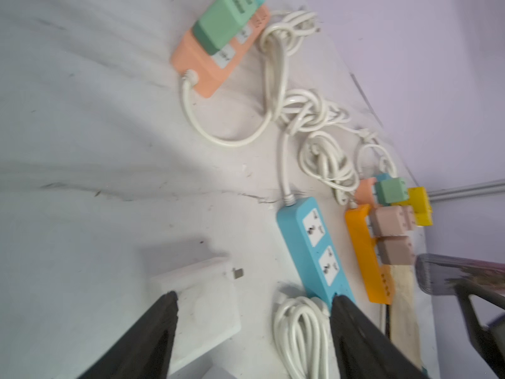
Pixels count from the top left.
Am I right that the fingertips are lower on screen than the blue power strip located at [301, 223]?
Yes
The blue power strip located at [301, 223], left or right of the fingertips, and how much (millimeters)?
Right 50 mm
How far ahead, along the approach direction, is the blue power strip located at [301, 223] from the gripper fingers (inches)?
5.3 in
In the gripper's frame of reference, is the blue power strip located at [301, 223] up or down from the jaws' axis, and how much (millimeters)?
Down 55 mm
